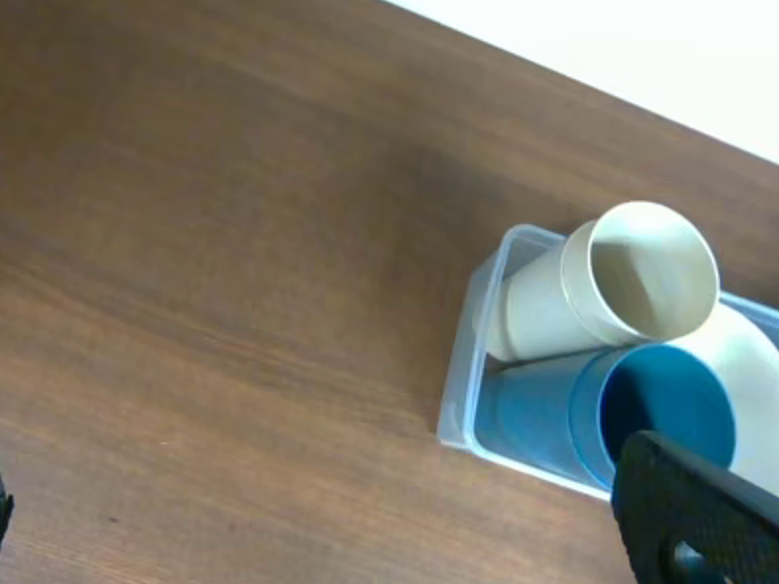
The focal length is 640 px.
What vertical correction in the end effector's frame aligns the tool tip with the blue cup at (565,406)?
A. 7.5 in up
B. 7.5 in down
B
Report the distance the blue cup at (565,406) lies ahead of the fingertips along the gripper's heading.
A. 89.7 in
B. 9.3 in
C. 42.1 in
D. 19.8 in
B
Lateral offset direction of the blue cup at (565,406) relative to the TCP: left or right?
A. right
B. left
A
